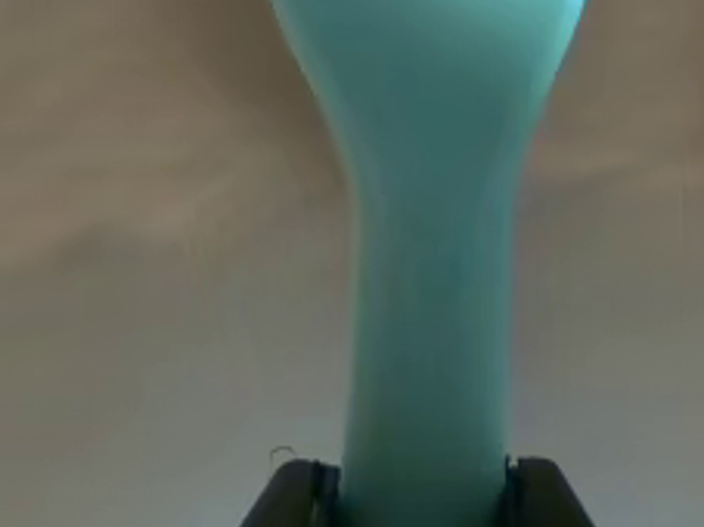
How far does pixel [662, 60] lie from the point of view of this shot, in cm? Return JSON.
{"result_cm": 31.6}
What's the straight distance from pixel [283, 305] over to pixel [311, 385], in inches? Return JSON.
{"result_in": 1.0}
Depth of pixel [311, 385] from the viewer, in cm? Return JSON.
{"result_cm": 31.5}
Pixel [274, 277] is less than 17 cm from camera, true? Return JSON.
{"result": false}
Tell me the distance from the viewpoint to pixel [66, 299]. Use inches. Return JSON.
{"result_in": 12.7}
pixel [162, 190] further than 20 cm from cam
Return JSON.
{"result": true}
